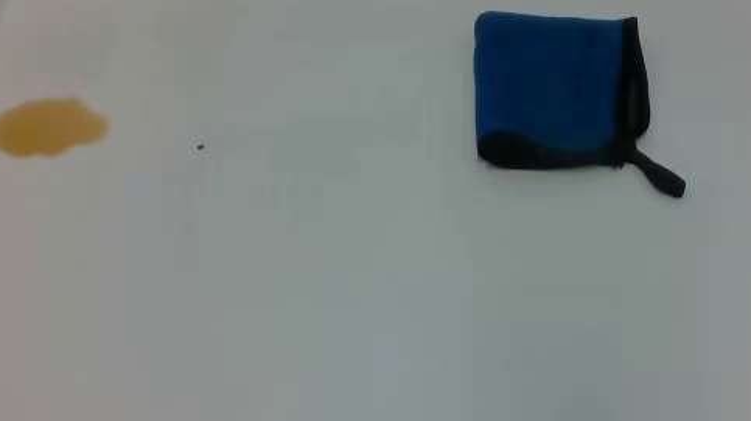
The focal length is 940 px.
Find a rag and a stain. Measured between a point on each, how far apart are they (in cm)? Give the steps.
Rag: at (552, 84), depth ≈ 60.0 cm
Stain: at (48, 128), depth ≈ 59.5 cm
Gap in the image plane ≈ 31.7 cm
Depth gap = 60.0 - 59.5 = 0.5 cm
Distance = √(gap in the image plane² + depth gap²) = √(31.7² + 0.5²) = 31.7 cm
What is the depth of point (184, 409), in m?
0.50
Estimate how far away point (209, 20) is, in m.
0.65
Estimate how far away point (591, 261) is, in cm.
55.0
